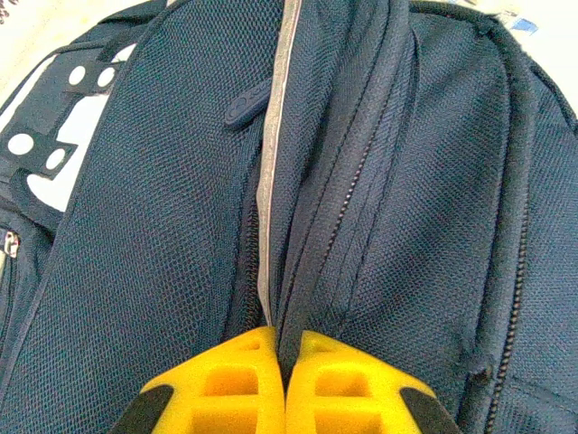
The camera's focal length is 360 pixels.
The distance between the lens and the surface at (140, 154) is 16 cm.
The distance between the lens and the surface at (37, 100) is 25 cm.
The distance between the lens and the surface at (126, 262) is 15 cm.
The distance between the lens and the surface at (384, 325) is 11 cm.
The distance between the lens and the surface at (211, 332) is 12 cm.
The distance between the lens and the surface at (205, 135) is 15 cm.
